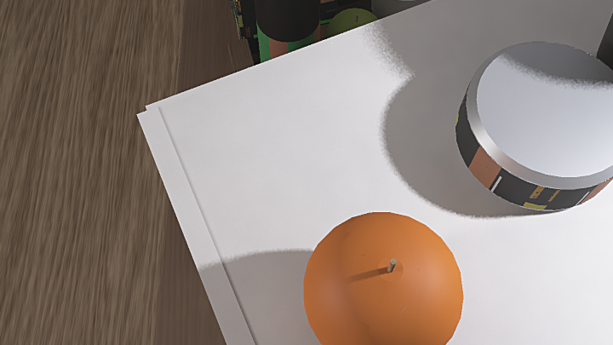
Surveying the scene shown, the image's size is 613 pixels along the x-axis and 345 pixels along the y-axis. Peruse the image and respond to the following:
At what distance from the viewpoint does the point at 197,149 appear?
0.344 metres

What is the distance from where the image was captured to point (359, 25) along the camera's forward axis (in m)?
0.665

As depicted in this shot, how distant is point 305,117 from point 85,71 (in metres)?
1.467

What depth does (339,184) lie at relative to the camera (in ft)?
1.099

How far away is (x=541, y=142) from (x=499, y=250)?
0.186 ft

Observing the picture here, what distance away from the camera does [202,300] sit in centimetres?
60.0

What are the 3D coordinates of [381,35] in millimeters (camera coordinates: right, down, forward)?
(44, -81, 377)

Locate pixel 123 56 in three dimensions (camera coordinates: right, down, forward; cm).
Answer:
(-48.5, -30.8, 170.1)

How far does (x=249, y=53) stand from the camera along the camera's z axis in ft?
2.232

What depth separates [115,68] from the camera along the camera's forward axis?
168.5cm

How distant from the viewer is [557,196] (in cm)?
30.8

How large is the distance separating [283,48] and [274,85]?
0.244 meters

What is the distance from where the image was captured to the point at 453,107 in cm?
35.5

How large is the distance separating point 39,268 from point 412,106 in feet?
4.268
